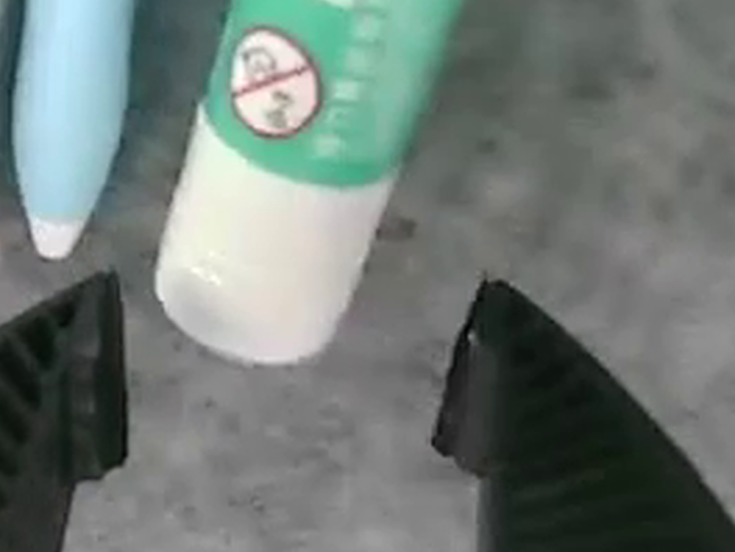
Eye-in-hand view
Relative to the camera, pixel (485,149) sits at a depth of 135 millimeters.
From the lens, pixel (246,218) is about 119 millimeters away.
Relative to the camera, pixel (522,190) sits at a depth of 138 millimeters.
